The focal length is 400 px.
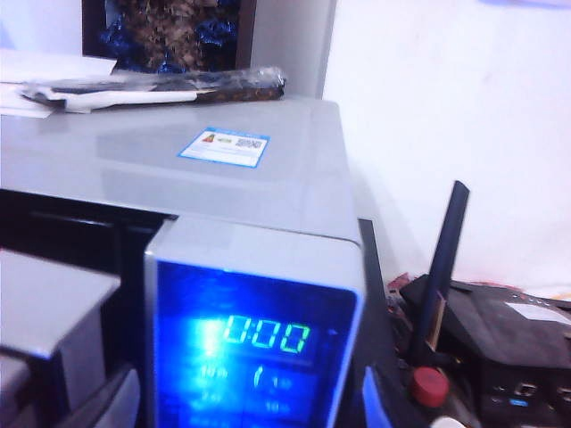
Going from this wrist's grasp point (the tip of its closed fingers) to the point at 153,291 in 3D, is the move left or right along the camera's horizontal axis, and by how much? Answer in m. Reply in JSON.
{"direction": "left", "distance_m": 0.042}

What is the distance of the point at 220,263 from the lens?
0.486 feet

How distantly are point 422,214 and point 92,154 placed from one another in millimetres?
492

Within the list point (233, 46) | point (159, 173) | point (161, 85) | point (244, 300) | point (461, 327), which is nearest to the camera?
point (244, 300)

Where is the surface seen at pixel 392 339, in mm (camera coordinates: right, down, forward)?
(97, 121, 389)

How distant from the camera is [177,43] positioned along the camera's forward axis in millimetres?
558

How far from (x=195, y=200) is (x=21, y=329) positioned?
8.7 centimetres

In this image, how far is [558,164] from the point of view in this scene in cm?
56.4

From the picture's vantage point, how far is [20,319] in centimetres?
11.8

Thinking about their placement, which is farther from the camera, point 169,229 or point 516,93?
point 516,93

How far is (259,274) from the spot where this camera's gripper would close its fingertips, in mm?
54

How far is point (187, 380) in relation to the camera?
169 millimetres

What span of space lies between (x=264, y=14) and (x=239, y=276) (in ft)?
2.004

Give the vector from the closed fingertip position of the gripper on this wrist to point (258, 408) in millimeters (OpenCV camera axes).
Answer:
(-5, 47, 78)

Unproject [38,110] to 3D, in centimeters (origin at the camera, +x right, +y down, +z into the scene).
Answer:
(-16.4, -6.7, 26.5)

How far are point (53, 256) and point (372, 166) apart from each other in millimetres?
453

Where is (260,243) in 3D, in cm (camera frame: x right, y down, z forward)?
(-1.2, 1.2, 16.2)

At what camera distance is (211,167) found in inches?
8.75

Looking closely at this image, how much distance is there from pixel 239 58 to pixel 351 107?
0.555ft

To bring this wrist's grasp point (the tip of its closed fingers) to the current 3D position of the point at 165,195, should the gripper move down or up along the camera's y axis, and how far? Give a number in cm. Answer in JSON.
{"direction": "up", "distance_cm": 4.5}

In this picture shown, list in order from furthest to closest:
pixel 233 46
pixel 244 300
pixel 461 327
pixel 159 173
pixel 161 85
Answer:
pixel 233 46 → pixel 461 327 → pixel 161 85 → pixel 159 173 → pixel 244 300

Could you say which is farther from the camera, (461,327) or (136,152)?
(461,327)

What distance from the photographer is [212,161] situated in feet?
0.752

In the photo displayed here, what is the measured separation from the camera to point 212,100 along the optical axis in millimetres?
341

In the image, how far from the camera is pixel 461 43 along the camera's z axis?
496 millimetres

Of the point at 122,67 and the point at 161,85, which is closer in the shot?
the point at 161,85

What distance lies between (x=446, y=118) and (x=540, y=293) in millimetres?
345
